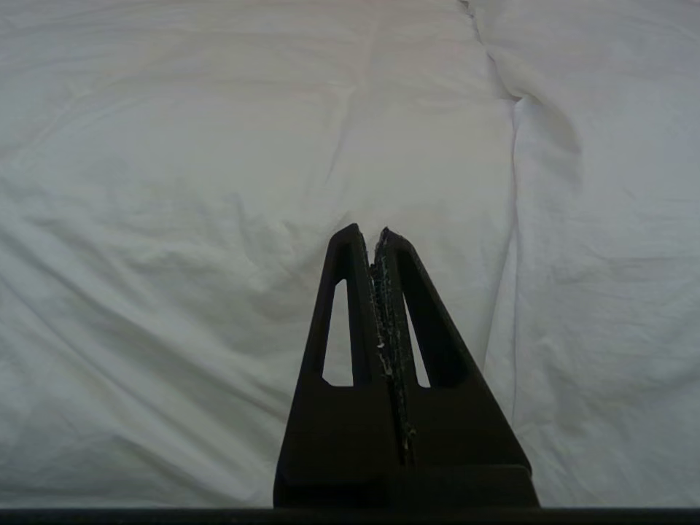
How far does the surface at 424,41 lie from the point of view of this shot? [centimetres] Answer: It's 78.4 centimeters away.
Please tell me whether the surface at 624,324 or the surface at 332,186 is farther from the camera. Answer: My answer is the surface at 332,186.
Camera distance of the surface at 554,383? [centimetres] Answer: The depth is 37.7 centimeters.
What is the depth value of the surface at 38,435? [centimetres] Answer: 39.1 centimeters from the camera.
